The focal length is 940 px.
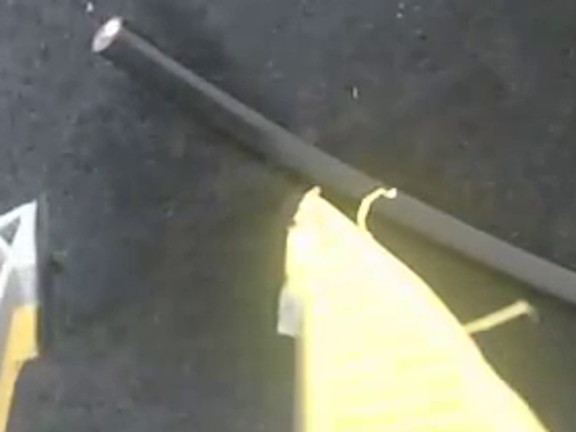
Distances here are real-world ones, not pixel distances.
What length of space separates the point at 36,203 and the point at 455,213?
0.206ft

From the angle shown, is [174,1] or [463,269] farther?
[463,269]

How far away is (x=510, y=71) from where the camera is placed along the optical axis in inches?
5.57

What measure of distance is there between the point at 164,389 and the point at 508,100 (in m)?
0.067

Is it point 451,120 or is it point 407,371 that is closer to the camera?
point 407,371

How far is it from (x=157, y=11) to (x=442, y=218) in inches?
2.05

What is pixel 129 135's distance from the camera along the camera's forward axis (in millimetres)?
133

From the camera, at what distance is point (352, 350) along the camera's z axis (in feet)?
0.336

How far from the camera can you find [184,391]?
14.6 cm

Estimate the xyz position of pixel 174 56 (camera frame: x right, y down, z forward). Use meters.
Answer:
(-0.016, -0.022, 0.131)

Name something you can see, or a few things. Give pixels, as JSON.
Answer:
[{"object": "black cable", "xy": [108, 38]}]

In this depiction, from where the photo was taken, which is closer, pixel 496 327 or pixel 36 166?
pixel 36 166

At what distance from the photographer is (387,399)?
96 mm

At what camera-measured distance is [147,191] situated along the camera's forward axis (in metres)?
0.136

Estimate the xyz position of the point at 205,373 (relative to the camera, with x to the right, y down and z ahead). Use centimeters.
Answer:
(-1.3, 2.4, 14.6)

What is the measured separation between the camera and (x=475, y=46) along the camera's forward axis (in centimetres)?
13.9

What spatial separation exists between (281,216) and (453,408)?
52mm

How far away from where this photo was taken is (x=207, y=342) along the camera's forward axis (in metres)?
0.145
